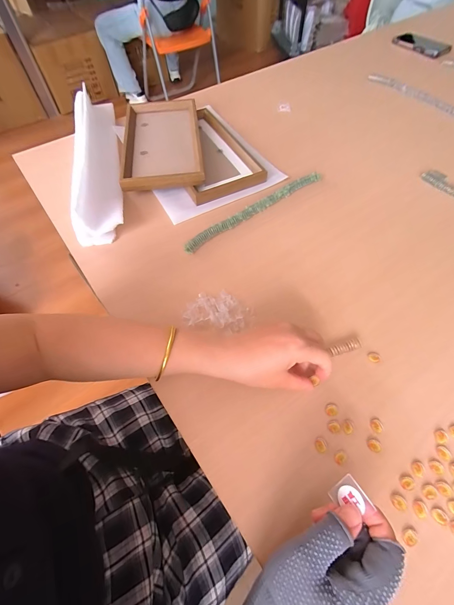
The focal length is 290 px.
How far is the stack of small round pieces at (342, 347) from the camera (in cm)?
37.2
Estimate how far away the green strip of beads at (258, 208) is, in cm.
50.7
